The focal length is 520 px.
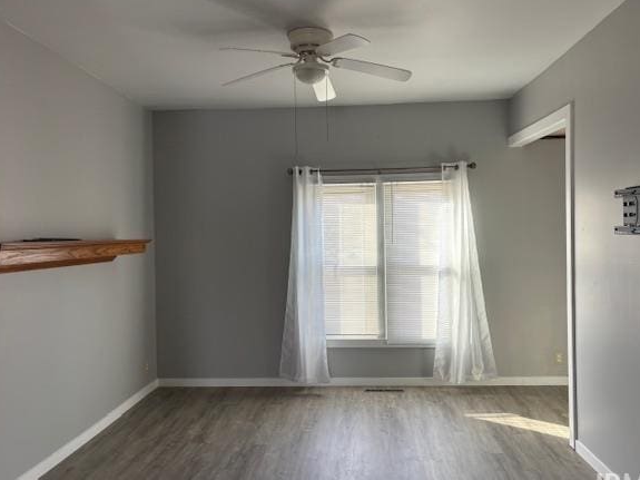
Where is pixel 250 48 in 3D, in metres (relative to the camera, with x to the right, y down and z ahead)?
(-0.45, -1.26, 3.44)

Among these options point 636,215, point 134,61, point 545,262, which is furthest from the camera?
point 545,262

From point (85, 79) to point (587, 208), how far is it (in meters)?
3.54

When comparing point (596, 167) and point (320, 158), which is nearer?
point (596, 167)

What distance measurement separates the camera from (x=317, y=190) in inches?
191

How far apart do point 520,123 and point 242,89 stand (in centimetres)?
240

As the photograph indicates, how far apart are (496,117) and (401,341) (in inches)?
89.7

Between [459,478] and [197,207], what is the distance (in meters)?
3.29

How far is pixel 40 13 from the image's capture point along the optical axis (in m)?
2.82

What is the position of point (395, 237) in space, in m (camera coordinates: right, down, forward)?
(0.71, -0.02, 4.89)

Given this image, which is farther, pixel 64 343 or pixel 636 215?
pixel 64 343

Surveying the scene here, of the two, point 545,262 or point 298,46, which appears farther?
point 545,262

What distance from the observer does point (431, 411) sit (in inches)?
168

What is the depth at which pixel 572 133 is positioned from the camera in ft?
11.1

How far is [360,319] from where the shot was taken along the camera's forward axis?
16.2ft

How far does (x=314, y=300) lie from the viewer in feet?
15.8

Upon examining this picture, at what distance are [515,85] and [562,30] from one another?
124 centimetres

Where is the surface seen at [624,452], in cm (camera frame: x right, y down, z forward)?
(164, 114, 279)

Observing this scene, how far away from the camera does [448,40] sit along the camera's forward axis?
3300mm

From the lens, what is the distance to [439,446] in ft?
11.8

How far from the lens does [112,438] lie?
12.6ft

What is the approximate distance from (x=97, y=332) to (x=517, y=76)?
380 cm

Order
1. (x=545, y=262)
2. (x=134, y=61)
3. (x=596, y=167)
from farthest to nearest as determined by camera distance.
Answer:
(x=545, y=262)
(x=134, y=61)
(x=596, y=167)
